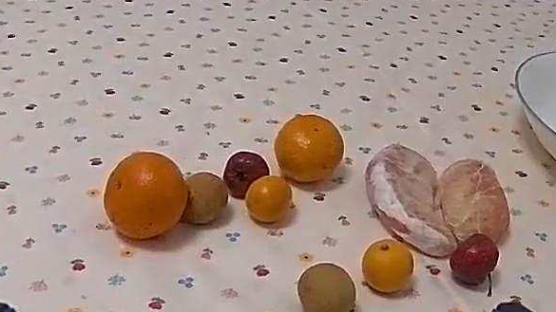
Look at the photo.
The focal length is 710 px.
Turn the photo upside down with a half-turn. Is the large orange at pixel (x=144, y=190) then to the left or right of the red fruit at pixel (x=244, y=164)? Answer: right
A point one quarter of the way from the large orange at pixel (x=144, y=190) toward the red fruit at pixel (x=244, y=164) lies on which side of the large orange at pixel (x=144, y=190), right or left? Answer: right
